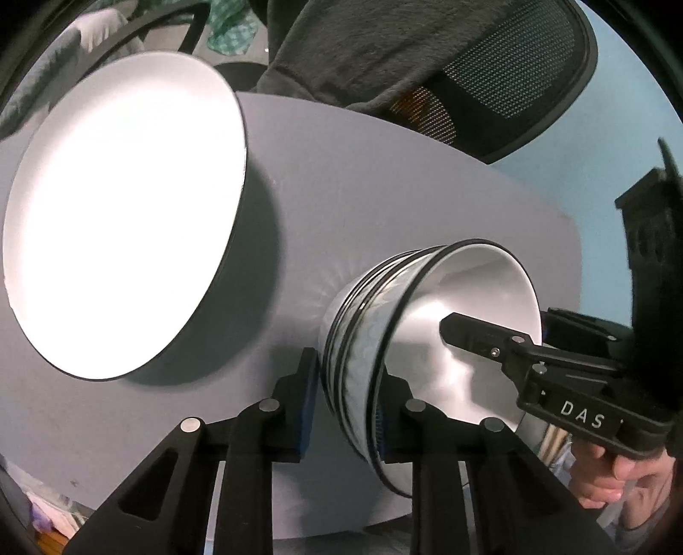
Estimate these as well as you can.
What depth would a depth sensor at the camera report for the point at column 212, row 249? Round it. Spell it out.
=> Nine centimetres
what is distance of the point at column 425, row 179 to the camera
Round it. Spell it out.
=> Eighteen centimetres
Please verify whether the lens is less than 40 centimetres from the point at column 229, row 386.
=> Yes
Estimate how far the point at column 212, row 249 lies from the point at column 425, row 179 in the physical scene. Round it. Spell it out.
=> Sixteen centimetres
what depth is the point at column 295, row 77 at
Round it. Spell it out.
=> Thirty centimetres
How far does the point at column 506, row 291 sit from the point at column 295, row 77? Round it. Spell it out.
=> Forty-one centimetres
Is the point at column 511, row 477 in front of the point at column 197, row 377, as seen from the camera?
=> Yes
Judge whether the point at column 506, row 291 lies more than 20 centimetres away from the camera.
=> No
